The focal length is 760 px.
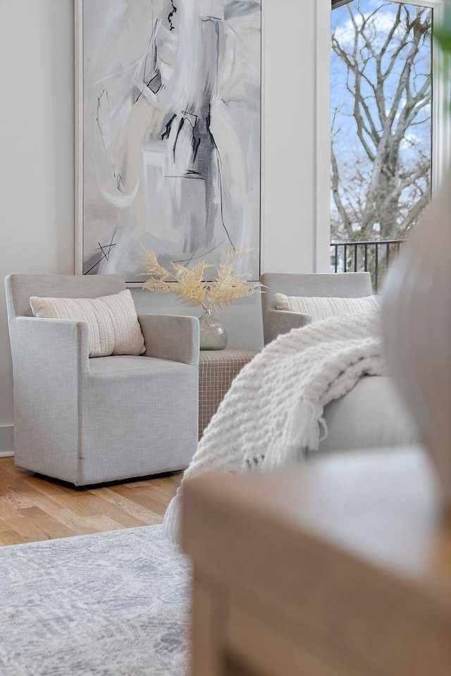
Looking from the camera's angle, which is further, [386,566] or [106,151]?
[106,151]

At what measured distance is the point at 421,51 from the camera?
739 centimetres

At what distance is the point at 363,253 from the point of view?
770 cm

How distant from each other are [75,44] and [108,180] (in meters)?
0.74

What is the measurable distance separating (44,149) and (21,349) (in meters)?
1.18

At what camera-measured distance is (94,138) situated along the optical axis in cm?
413

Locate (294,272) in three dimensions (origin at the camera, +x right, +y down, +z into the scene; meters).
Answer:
(0.44, -0.42, 4.87)

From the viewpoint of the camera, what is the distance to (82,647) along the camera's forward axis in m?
1.75

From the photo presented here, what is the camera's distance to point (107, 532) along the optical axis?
2.62m

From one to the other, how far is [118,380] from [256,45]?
246cm

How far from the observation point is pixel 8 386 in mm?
3975

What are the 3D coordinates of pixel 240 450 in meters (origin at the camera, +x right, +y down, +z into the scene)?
(0.03, 0.24, 1.61)

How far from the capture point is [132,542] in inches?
98.7

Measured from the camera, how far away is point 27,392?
11.5ft

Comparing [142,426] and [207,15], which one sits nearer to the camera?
[142,426]

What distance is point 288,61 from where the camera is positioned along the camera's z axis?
4.79 metres

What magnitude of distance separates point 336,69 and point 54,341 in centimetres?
519

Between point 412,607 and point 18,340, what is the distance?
10.9 ft

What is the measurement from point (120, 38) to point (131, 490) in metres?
2.47

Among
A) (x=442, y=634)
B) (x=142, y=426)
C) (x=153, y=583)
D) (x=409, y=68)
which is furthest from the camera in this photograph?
(x=409, y=68)

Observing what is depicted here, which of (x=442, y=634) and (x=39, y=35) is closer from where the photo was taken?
(x=442, y=634)

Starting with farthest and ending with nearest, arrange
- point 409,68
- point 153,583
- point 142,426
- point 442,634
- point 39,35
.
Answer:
point 409,68 > point 39,35 > point 142,426 > point 153,583 > point 442,634

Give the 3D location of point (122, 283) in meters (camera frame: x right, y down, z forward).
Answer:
(-0.55, -0.29, 4.04)
